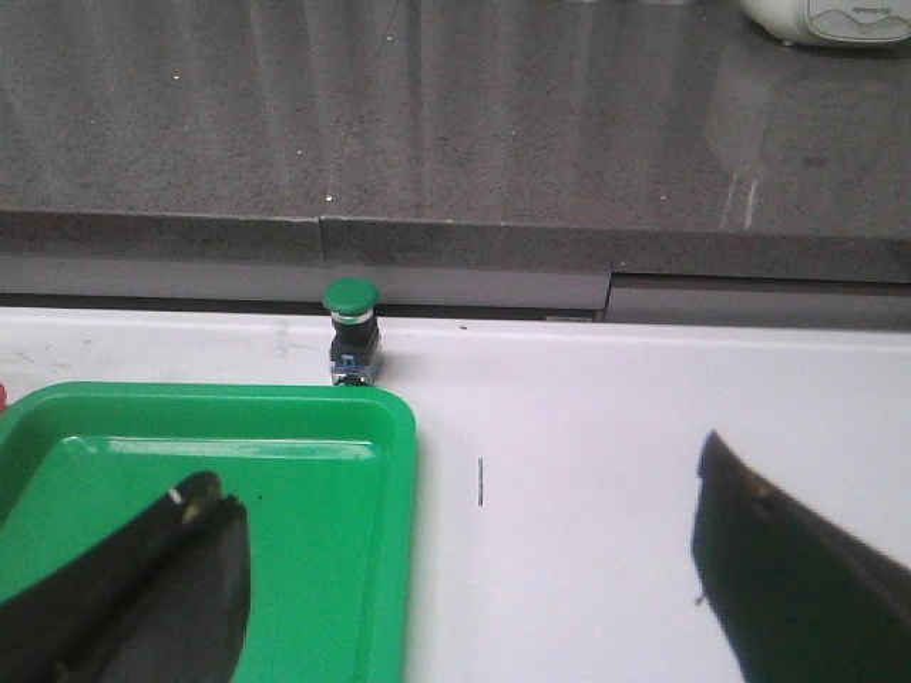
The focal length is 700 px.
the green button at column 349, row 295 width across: 3.7 centimeters
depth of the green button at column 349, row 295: 47.9 centimeters
